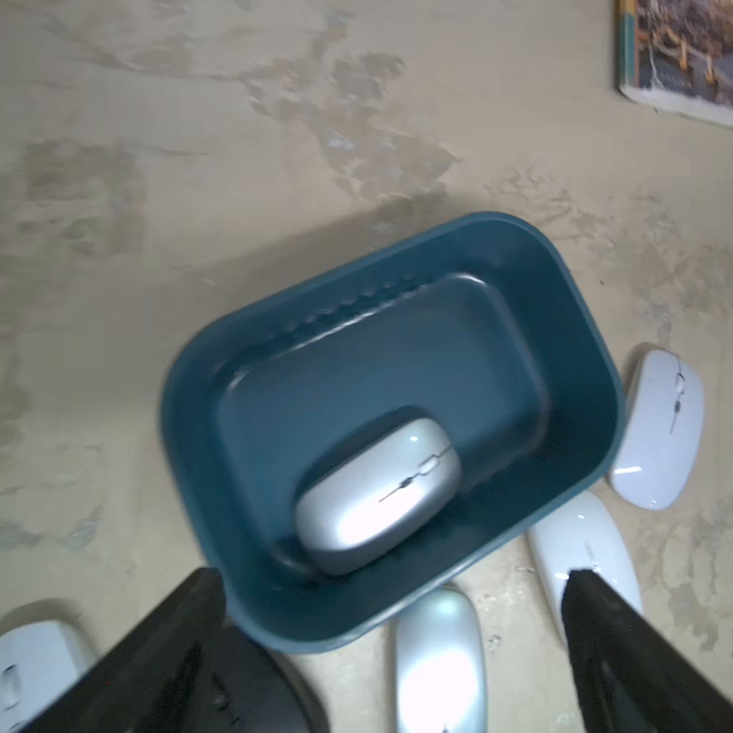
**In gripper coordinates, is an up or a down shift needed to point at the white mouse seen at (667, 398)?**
Shift down.

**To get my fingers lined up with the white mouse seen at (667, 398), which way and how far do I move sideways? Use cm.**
Just about 20.2 centimeters to the right.

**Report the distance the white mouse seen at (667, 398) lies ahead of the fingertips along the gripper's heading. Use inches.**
The white mouse seen at (667, 398): 7.8 inches.

